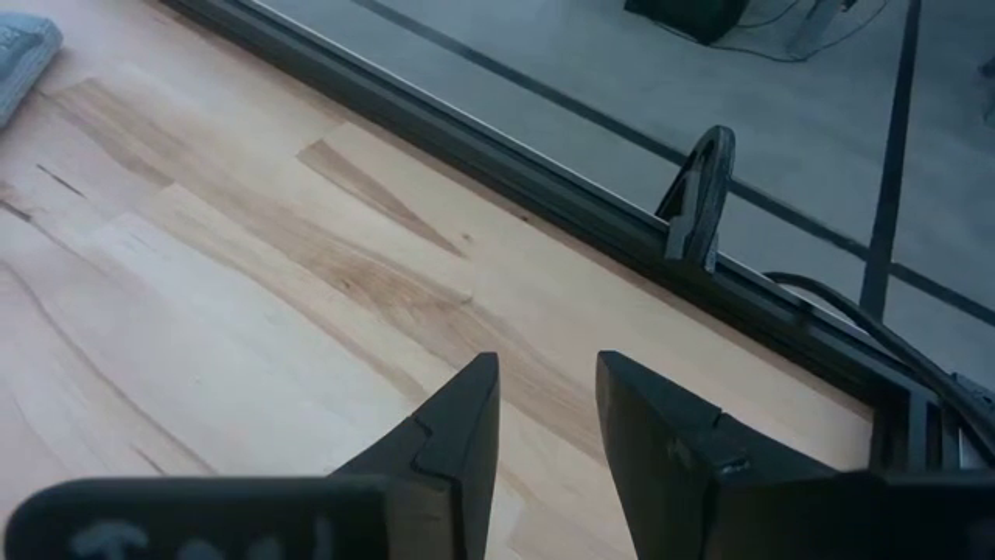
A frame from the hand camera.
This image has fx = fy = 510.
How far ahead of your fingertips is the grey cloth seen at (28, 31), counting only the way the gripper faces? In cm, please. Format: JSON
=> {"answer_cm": 18.4}
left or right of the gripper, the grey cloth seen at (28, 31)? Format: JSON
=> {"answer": "left"}
